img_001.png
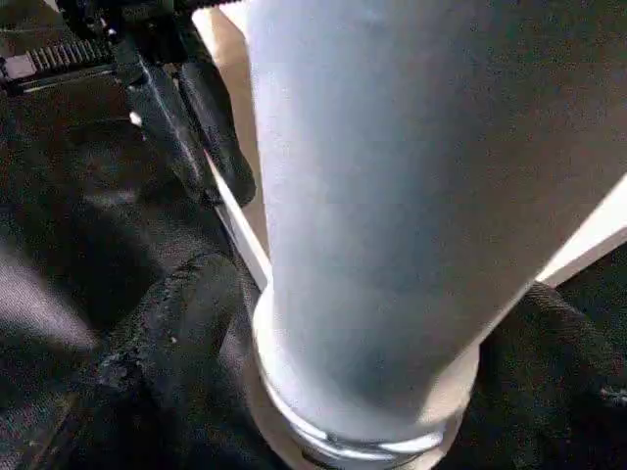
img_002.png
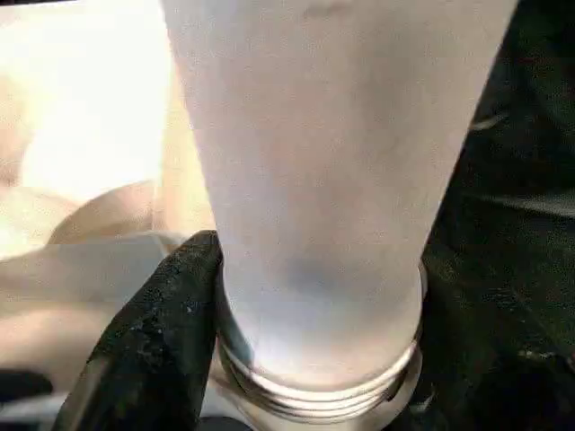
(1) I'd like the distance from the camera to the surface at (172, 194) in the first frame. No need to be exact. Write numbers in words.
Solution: twenty-two centimetres
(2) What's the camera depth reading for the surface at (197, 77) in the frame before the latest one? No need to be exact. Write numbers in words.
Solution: eighteen centimetres
